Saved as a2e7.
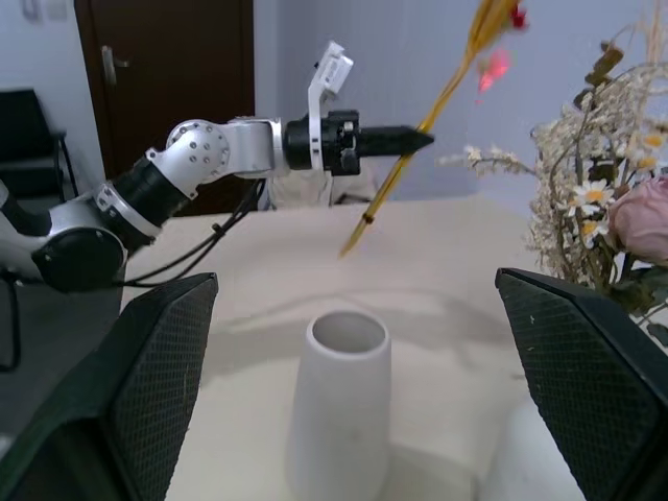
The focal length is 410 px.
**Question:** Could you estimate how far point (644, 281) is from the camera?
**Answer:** 20.4 cm.

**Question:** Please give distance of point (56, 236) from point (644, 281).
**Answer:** 39.3 cm.

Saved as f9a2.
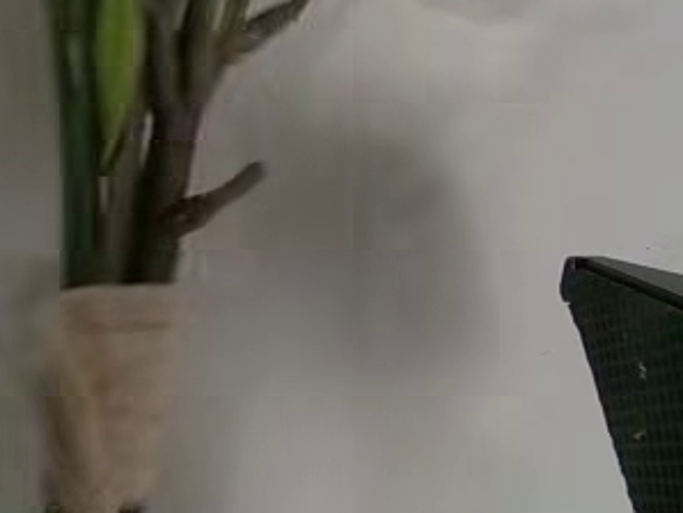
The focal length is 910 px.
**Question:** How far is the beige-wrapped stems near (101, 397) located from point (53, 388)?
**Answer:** 0.6 cm.

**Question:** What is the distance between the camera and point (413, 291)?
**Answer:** 13.0 cm.

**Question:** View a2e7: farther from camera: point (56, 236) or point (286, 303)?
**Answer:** Point (286, 303).

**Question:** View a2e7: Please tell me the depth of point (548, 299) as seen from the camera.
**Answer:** 8.0 cm.

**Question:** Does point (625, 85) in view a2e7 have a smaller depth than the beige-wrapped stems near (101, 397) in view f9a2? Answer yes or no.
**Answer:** No.

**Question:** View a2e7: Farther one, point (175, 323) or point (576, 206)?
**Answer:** Point (576, 206).

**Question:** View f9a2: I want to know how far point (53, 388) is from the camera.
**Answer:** 9.7 cm.

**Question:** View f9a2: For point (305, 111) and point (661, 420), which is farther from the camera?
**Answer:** Point (305, 111).

